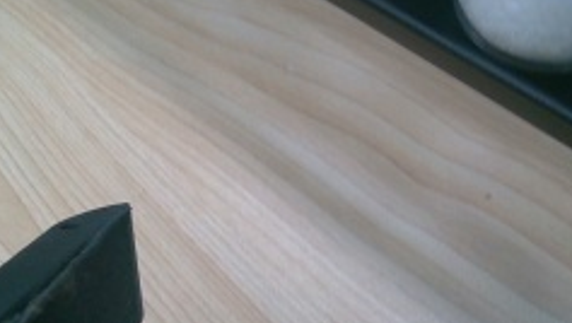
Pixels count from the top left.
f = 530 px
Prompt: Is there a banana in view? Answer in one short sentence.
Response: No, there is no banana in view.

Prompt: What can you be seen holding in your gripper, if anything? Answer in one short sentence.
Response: I can't be seen holding anything.

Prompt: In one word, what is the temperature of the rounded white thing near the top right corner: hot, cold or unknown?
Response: Unknown

Prompt: Give the depth of the spot at (184, 312) relative to the camera.
Response: roughly 15.2 cm

Prompt: is the spot at (228, 83) behind the table located at (179, 198) depth-wise
Response: yes

